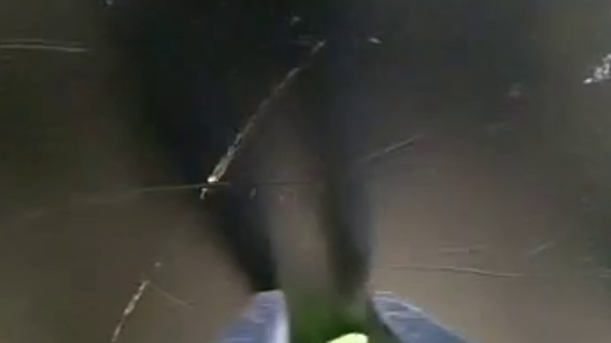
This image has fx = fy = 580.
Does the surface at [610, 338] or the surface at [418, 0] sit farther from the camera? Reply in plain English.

Of the surface at [610, 338] and the surface at [418, 0], the one with the larger depth is the surface at [610, 338].

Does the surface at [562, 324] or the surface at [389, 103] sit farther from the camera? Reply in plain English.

Of the surface at [562, 324] and the surface at [389, 103], the one with the larger depth is the surface at [562, 324].

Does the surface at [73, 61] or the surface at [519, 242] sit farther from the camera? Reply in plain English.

Of the surface at [73, 61] and the surface at [519, 242], the one with the larger depth is the surface at [519, 242].

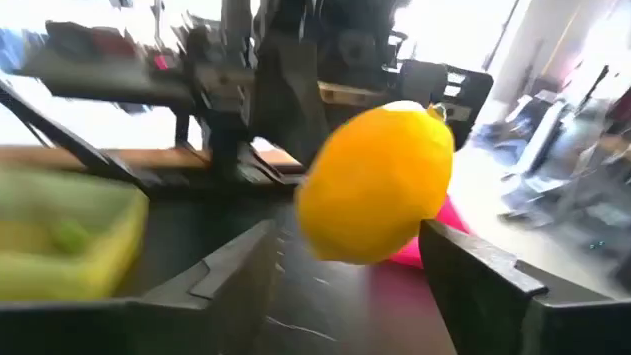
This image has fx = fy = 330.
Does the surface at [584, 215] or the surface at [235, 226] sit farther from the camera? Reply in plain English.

Of the surface at [584, 215] and the surface at [235, 226], the one with the larger depth is the surface at [584, 215].

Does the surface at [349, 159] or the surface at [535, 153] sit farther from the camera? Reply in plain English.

Of the surface at [349, 159] and the surface at [535, 153], the one with the larger depth is the surface at [535, 153].

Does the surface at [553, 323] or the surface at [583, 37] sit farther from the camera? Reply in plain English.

Of the surface at [553, 323] and the surface at [583, 37], the one with the larger depth is the surface at [583, 37].

